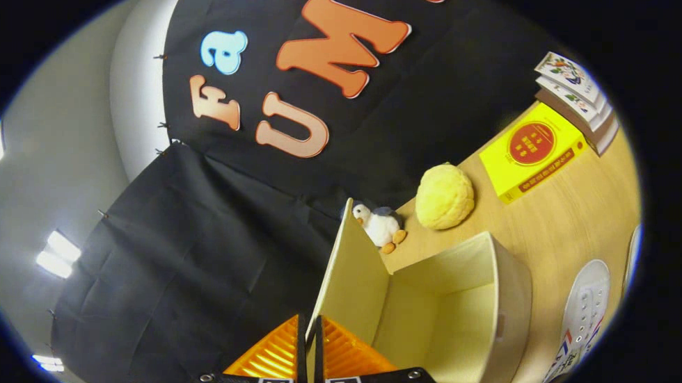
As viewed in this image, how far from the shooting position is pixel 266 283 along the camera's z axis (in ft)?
3.018

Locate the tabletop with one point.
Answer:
(559, 207)

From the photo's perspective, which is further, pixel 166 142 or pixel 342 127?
pixel 166 142

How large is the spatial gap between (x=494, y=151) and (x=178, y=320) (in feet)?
4.234

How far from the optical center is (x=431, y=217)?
0.512 m

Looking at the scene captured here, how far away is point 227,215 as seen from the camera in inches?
41.66

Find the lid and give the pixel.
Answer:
[352, 270]

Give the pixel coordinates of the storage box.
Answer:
[502, 312]

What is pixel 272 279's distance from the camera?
3.107ft

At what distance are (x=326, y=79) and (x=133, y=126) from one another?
1.696m

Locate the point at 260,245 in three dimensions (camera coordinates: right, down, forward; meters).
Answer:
(-0.390, 0.299, 1.032)

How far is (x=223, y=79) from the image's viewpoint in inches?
29.47

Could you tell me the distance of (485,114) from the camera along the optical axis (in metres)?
0.567

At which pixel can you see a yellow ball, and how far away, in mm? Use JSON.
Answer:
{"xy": [445, 197], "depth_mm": 476}

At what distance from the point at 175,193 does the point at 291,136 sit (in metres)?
0.731

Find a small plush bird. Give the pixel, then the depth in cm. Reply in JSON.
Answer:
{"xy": [381, 226], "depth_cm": 70.8}

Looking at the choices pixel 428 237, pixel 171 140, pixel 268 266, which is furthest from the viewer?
pixel 171 140

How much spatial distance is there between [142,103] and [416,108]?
1.644 metres

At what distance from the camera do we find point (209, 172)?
1.165 meters

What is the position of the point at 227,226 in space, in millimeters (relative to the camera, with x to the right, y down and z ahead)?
(-560, 192, 1021)

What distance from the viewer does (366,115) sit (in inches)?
29.27

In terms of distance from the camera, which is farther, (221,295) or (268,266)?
(268,266)
